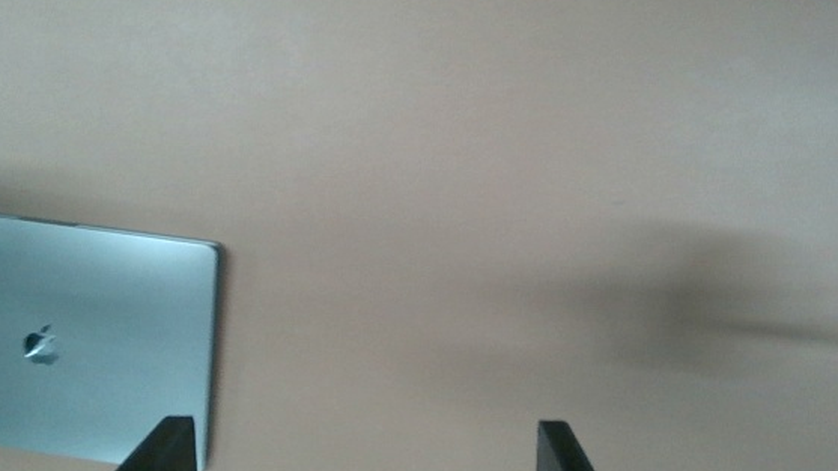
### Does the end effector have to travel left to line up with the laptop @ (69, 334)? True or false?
True.

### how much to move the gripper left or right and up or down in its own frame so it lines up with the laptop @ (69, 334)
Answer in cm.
28.3 left; 7.9 down

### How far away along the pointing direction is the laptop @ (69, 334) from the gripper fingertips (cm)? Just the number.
33.6

